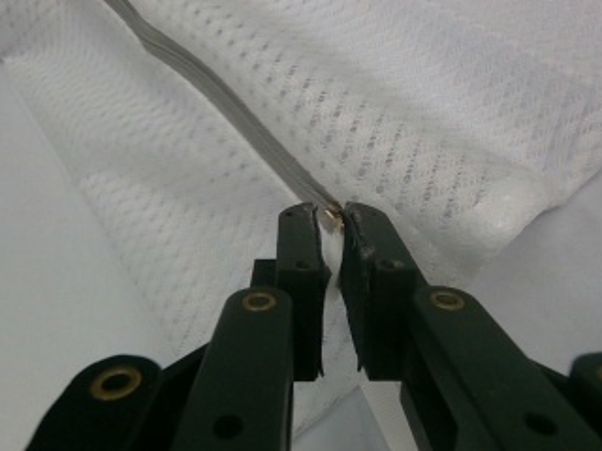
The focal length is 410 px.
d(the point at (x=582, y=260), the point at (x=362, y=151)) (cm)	7
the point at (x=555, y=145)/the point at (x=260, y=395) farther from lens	point at (x=555, y=145)
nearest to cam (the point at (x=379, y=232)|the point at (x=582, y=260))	point at (x=379, y=232)
